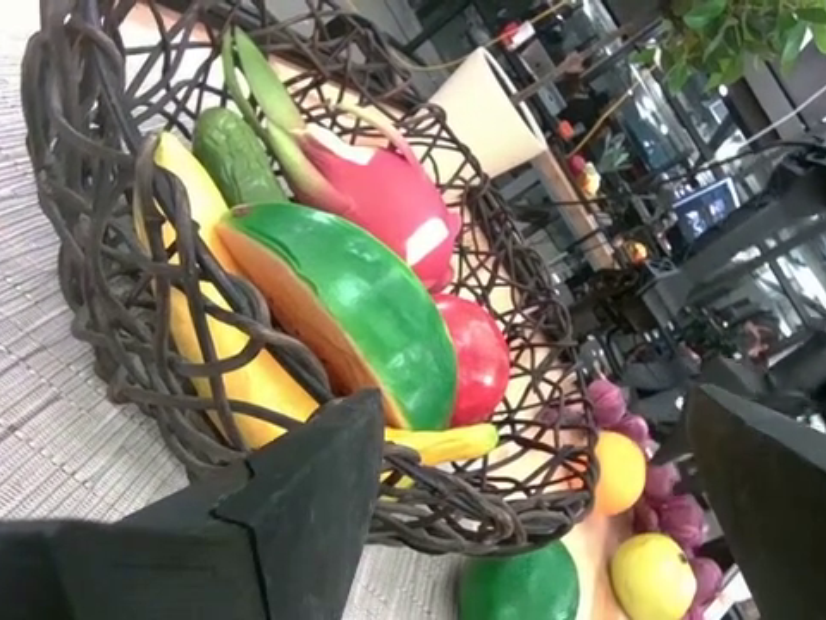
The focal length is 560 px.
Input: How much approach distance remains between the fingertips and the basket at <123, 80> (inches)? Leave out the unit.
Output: 1.8
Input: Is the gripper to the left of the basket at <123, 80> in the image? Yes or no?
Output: no
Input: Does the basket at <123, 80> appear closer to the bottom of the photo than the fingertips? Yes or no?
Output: no
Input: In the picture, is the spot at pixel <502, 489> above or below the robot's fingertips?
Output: below
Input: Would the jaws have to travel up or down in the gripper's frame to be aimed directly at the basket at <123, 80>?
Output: up
